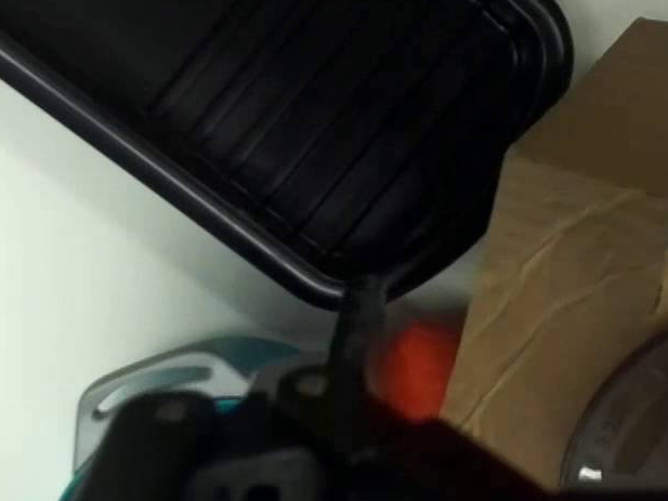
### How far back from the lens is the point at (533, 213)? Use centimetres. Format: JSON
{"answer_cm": 24.8}

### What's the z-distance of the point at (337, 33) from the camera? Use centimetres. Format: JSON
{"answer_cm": 32.2}

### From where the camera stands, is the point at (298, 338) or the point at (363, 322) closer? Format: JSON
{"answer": "point at (363, 322)"}

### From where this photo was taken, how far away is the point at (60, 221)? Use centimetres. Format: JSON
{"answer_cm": 33.3}

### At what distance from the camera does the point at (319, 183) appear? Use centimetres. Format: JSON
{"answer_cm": 33.5}

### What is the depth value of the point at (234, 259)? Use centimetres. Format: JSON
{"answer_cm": 33.9}

